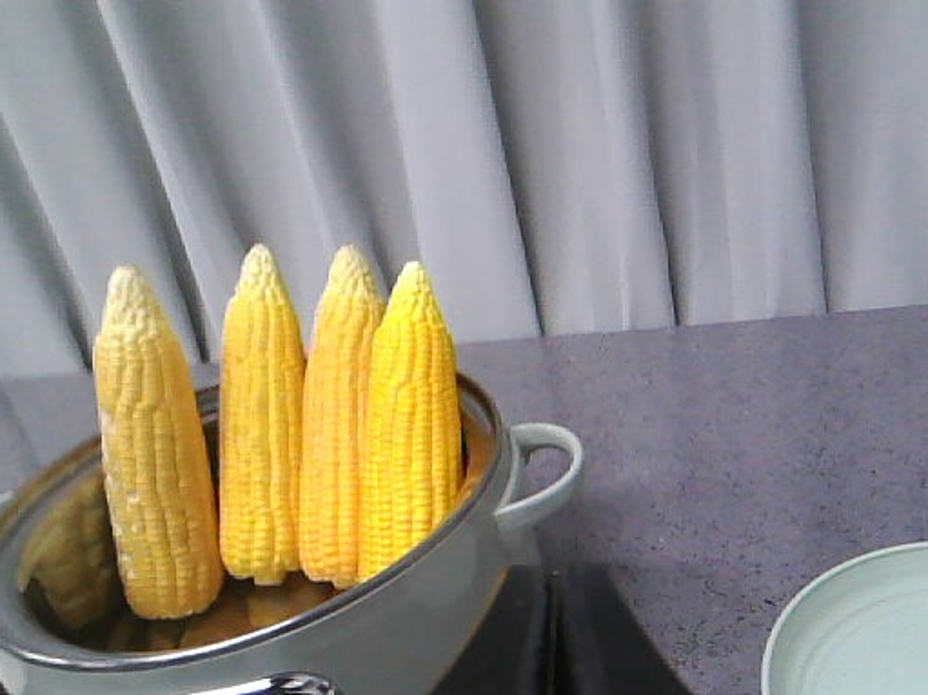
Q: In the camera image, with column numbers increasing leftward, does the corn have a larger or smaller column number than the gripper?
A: Larger.
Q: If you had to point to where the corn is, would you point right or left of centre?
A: Left.
